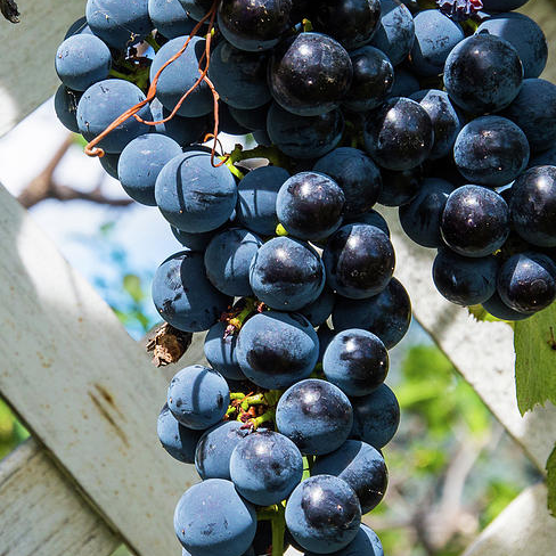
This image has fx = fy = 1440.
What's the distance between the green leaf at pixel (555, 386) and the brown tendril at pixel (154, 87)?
It's about 12.8 centimeters.
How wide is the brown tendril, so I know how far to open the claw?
I'd say 2.3 centimeters.
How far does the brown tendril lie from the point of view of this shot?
I'd estimate 29.4 centimeters.
